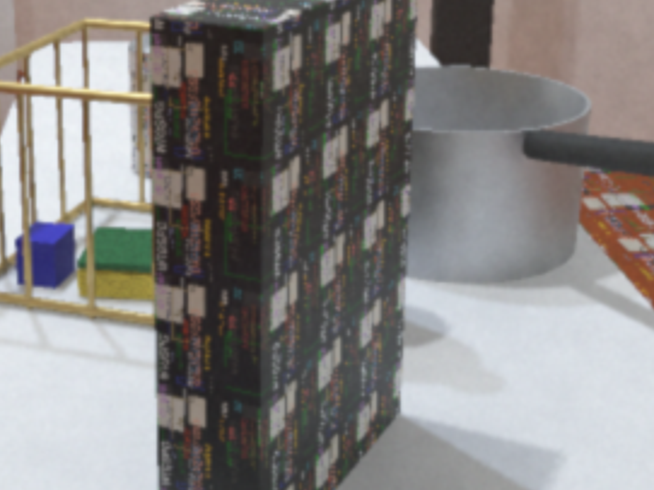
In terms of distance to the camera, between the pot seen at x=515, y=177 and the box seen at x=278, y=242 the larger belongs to the pot.
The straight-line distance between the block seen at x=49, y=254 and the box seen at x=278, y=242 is 0.395m.
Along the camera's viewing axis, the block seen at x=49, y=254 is 0.952m out.
